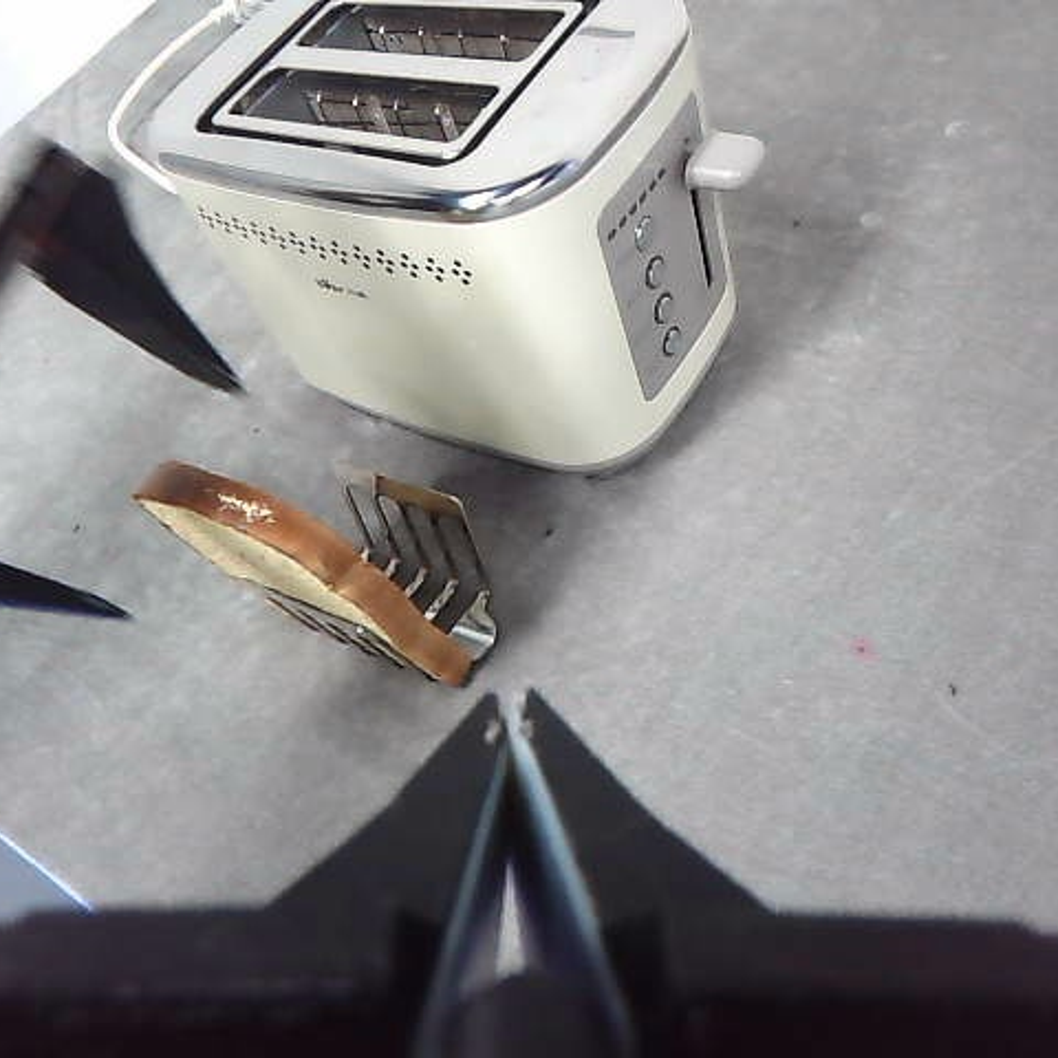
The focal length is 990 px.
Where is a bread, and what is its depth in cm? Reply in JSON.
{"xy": [265, 541], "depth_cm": 35.3}
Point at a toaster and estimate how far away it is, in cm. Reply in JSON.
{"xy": [461, 208], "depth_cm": 36.9}
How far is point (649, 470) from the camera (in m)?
0.49
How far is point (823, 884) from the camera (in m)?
0.36
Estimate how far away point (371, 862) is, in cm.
8.5
